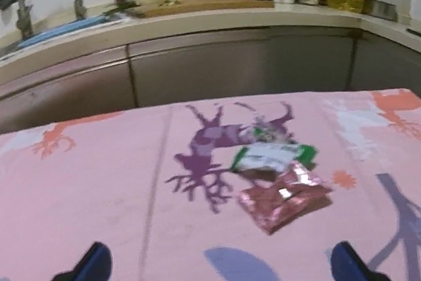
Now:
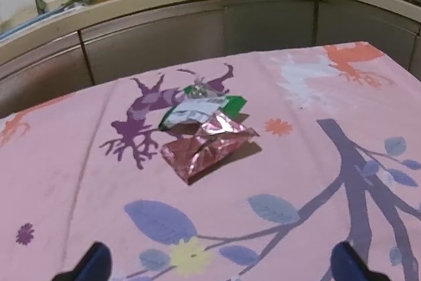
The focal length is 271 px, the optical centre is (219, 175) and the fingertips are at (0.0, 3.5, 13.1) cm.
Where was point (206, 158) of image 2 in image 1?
[287, 210]
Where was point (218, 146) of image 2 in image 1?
[298, 199]
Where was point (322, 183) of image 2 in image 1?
[384, 238]
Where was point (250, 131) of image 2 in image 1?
[323, 184]
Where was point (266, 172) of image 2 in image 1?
[338, 226]
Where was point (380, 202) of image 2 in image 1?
out of view
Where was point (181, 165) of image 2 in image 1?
[262, 214]
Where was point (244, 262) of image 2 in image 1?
out of view
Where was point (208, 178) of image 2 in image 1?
[287, 229]
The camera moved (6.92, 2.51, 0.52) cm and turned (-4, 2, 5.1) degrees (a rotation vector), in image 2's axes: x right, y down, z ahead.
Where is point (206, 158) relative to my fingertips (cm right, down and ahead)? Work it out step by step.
In image 1: (287, 210)
Lens distortion: small
Corrected for the turn = (287, 210) rotated by (4, -2, -5.1) degrees = (279, 185)
Shift in x = 279 - 206 = 73 px
Pixels from centre = 279 - 219 = 60 px
Depth = (focal length * move right - pixels from centre * move ahead) / shift = (271 * 6.92 - 60 * 0.52) / 73 = (1875.32 - 31.2) / 73 = 1844.12 / 73 = 25.3 cm
Right of the camera = (x - centre x) * depth / focal length = (206 - 219) * 25.3 / 271 = -1.2 cm
Down from the camera = (y - centre y) * depth / focal length = (158 - 175) * 25.3 / 271 = -1.6 cm
Offset = (right, down, depth) - fingertips = (-1.2, -1.6, 25.3) - (0.0, 3.5, 13.1) = (-1.2, -5.1, 12.2) cm
Between the fingers? no
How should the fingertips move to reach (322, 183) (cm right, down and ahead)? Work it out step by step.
In image 1: (384, 238)
Lens distortion: too large to triangulate
Depth ≈ 23.5 cm
Right of the camera ≈ 9.4 cm
Down from the camera ≈ 0.7 cm
Offset = (right, down, depth) - fingertips = (9.4, 0.7, 23.5) - (0.0, 3.5, 13.1) = (9.4, -2.8, 10.4) cm
Between the fingers? no
